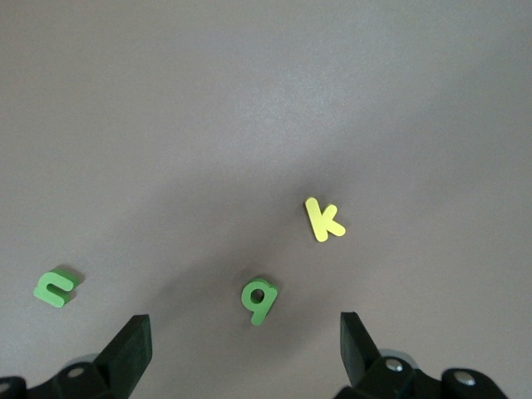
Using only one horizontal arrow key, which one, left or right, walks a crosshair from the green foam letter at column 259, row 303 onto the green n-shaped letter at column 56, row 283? left
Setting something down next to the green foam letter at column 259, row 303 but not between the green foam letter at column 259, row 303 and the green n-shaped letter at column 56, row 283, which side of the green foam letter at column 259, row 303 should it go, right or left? right
